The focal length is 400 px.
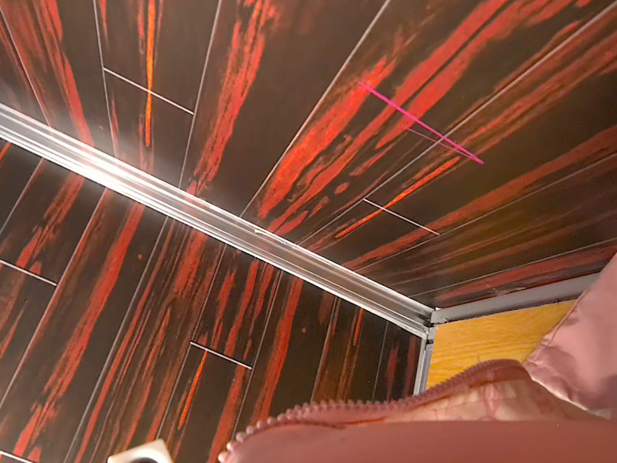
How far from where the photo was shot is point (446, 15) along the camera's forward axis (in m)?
0.31

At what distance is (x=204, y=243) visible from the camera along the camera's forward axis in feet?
2.21

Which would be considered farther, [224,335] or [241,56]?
[224,335]

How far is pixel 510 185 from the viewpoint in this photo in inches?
17.48

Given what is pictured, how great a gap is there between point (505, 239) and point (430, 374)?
26.1cm

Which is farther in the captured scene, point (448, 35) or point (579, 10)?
point (448, 35)

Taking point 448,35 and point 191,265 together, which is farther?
point 191,265

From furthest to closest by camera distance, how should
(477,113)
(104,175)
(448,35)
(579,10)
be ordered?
(104,175) > (477,113) > (448,35) > (579,10)

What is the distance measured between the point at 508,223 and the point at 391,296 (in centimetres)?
29.5

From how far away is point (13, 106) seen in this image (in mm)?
555

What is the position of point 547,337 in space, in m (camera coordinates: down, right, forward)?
(0.116, 0.263, 0.508)

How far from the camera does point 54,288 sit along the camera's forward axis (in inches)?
21.45

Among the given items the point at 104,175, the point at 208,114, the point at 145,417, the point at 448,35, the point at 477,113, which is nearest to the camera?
the point at 448,35

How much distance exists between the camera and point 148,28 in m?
0.37

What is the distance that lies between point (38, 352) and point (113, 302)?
127mm

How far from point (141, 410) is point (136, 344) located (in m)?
0.09

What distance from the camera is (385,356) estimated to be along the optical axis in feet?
2.48

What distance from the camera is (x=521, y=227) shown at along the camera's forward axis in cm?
50.0

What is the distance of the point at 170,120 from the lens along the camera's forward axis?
482 mm

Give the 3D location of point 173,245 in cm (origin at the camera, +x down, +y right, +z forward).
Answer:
(2.3, -23.1, 64.8)

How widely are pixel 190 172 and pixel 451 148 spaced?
34.6 centimetres

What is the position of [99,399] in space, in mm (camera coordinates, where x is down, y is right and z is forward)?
(234, -310, 525)

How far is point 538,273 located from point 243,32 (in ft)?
1.52
